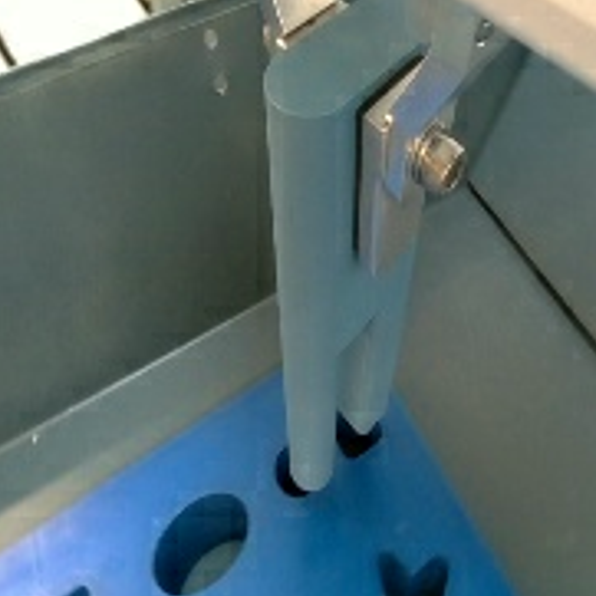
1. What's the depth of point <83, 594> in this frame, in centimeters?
23.2 cm
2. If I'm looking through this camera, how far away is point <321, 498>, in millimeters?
241 mm
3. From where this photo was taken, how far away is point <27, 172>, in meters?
0.269 m
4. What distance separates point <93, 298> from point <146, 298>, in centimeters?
3.0 cm
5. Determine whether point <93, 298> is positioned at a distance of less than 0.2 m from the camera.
no
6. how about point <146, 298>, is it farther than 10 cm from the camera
yes
